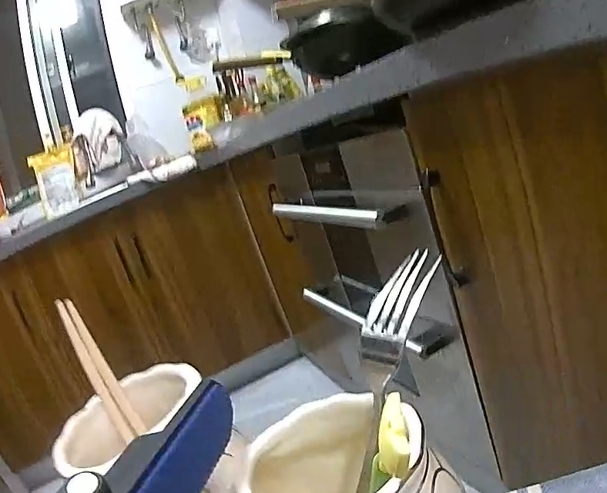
1. Depth estimate for the spot at <274, 236>, please. Report lengths in meters. Format: JSON
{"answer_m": 1.46}
2. Estimate, in the real 3D scene, the distance from the spot at <274, 236> to the spot at <244, 103>. Report lengths in meters. Format: JSON
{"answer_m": 0.68}
3. How far is the spot at <385, 167> located from the spot at <330, 435> in meters? Format: JSON
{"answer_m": 0.49}
4. is the spot at <71, 411> behind the spot at <385, 167> depth-wise
Format: JSON
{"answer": true}
5. Could you estimate how far the spot at <277, 87> is from the camera in meters? Format: JSON
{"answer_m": 1.83}
6. depth of the spot at <244, 103>
Report lengths in meters. Format: JSON
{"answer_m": 1.85}
7. How far is the spot at <71, 411> away from the spot at <198, 461> in meters? Format: JSON
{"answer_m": 1.64}
